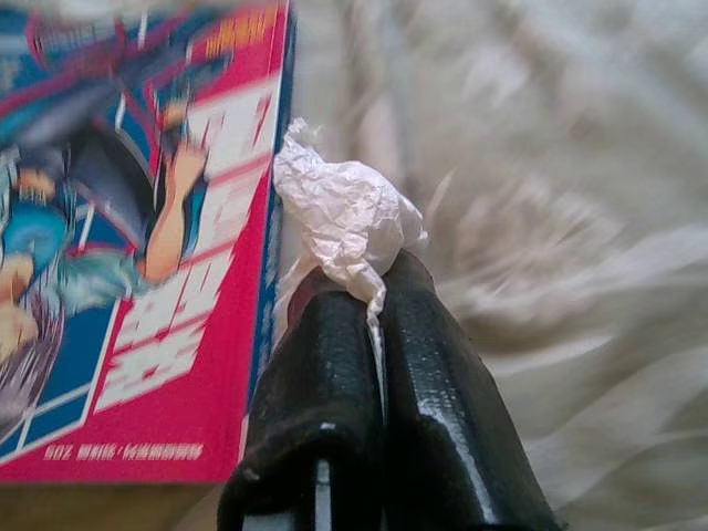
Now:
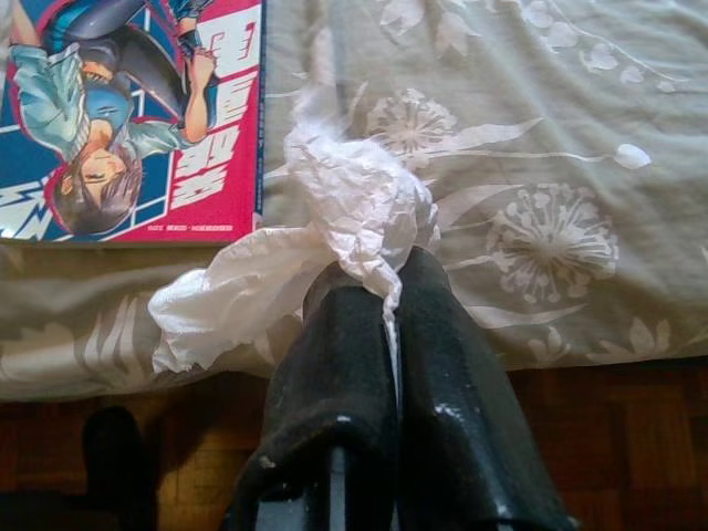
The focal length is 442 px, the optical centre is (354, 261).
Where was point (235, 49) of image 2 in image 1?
[238, 136]
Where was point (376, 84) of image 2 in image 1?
[468, 176]
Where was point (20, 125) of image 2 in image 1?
out of view
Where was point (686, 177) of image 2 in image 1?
out of view
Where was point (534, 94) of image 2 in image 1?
out of view
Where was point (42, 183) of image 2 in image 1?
out of view
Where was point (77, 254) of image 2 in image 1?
out of view
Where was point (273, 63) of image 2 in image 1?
hidden
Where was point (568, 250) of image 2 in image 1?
out of view
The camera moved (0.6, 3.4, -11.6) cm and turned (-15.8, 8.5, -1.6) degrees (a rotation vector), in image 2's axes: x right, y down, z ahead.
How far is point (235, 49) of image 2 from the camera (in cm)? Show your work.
Match in image 1: (238, 136)
Lens distortion: small
Corrected for the turn = (238, 136) rotated by (15.8, -8.5, 1.6) degrees = (149, -28)
Shift in x = 149 - 235 = -86 px
Pixels from centre = 149 - 354 = -205 px
Depth = (focal length * move right - pixels from centre * move ahead) / shift = (442 * 0.6 - (-205) * (-11.6)) / (-86) = (265.2 - 2378) / (-86) = -2112.8 / (-86) = 24.6 cm
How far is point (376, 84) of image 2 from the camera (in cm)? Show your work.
Match in image 1: (468, 176)
Lens distortion: small
Corrected for the turn = (468, 176) rotated by (15.8, -8.5, 1.6) degrees = (412, 46)
Shift in y = 46 - 84 = -38 px
Pixels from centre = 46 - 261 = -215 px
Depth = (focal length * move down - pixels from centre * move ahead) / shift = (442 * 3.4 - (-215) * (-11.6)) / (-38) = (1502.8 - 2494) / (-38) = -991.2 / (-38) = 26.1 cm
